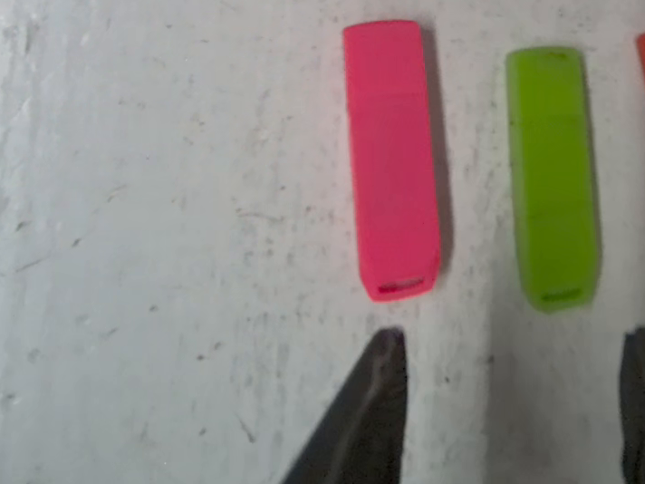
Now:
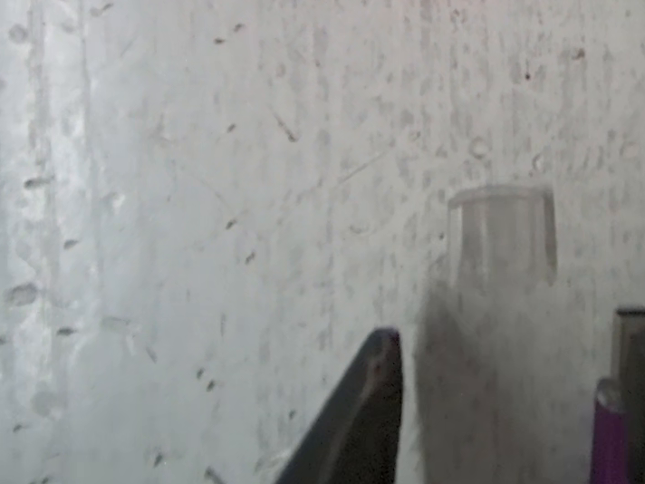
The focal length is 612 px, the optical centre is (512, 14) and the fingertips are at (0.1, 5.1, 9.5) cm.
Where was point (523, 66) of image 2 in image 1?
[443, 371]
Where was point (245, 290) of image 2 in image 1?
out of view
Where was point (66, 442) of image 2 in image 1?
out of view
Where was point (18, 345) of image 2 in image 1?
out of view
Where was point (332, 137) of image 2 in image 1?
[284, 437]
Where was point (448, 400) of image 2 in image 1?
out of view
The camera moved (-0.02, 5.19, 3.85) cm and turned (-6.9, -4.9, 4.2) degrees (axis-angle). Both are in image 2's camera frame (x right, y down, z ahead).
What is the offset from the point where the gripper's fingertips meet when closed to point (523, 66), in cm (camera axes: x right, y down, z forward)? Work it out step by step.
Same point in image 1: (443, 371)
Lens distortion: small, but non-square pixels can throw off triangulation
Depth ~ 11.4 cm
Right of the camera = (x - centre x) * depth / focal length = (523 - 512) * 11.4 / 612 = 0.2 cm
Down from the camera = (y - centre y) * depth / focal length = (66 - 14) * 11.4 / 612 = 1.0 cm
From the fingertips = (right, down, depth) - fingertips = (0.2, 1.0, 11.4) - (0.1, 5.1, 9.5) = (0.1, -4.1, 1.9) cm
If I closed now, would that point be between the fingertips? no
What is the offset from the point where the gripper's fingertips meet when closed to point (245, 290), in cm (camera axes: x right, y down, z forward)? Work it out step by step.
Same point in image 1: out of view, so can't triangulate
Depth ~ 10.4 cm
Right of the camera ~ -4.5 cm
Down from the camera ~ 4.4 cm
From the fingertips = (right, down, depth) - fingertips = (-4.5, 4.4, 10.4) - (0.1, 5.1, 9.5) = (-4.6, -0.7, 0.9) cm
If I closed now, would that point be between the fingertips? maybe
